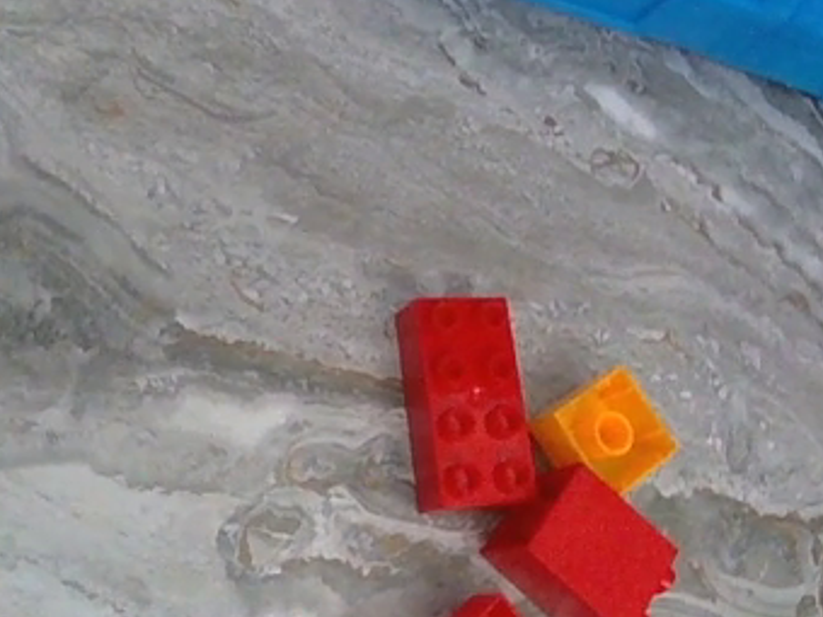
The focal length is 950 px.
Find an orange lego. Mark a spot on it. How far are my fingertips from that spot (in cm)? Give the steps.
Where the fingertips would meet: at (347, 579), depth ≈ 9.3 cm
Orange lego: at (603, 427), depth ≈ 30.1 cm
Forward = object depth − fingertip depth = 30.1 − 9.3 = 20.8 cm
Right of the fingertips ≈ 8.5 cm
Down from the fingertips ≈ 3.0 cm
Distance = √(forward² + right² + down²) = √(20.8² + 8.5² + 3.0²) = 22.7 cm
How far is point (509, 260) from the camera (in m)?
0.332
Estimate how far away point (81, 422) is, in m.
0.272
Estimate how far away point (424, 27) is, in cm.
35.9
